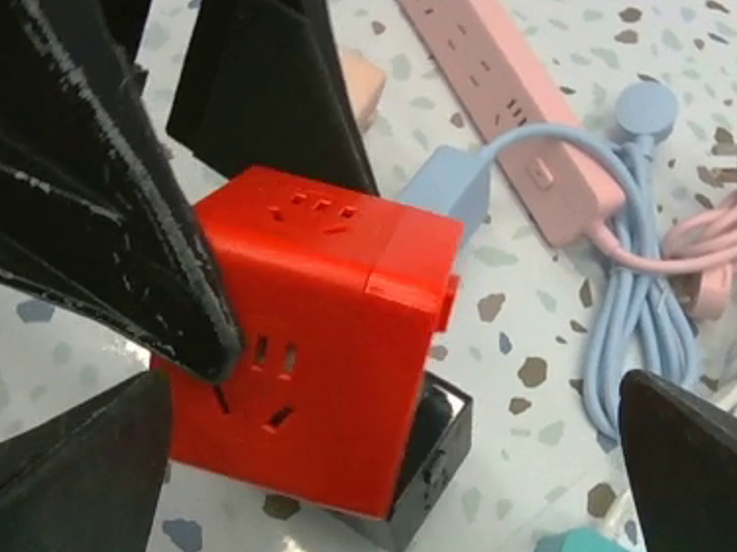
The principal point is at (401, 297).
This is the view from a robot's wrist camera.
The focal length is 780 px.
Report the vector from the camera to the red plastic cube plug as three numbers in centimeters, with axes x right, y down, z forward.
(-1.2, -0.3, 15.4)
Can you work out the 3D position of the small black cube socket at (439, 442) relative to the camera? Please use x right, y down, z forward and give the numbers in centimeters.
(1.4, 5.4, 28.7)
